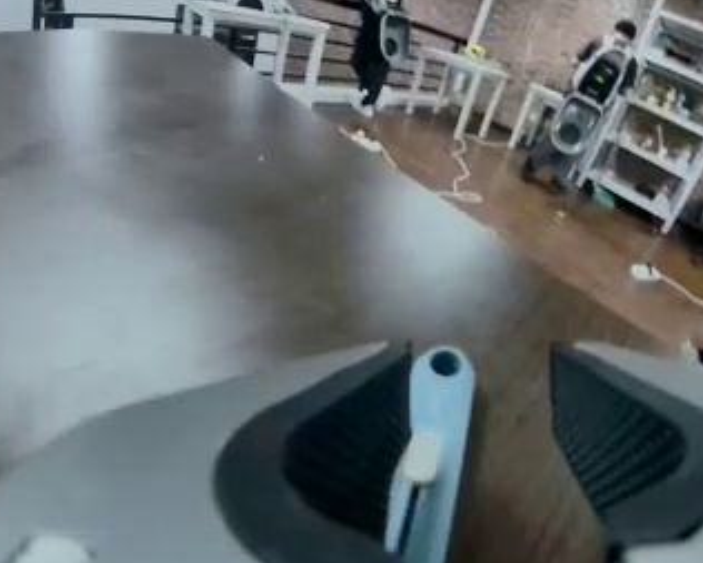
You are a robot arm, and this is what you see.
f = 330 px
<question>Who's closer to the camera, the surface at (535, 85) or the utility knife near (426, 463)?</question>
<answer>the utility knife near (426, 463)</answer>
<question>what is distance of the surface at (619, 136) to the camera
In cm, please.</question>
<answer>225.8 cm</answer>
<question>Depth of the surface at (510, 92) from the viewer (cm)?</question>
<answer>329.6 cm</answer>
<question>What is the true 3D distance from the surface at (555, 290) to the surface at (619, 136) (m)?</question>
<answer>3.364 m</answer>
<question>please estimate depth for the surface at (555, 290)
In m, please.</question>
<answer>0.216 m</answer>
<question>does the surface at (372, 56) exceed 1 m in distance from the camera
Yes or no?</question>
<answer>yes</answer>
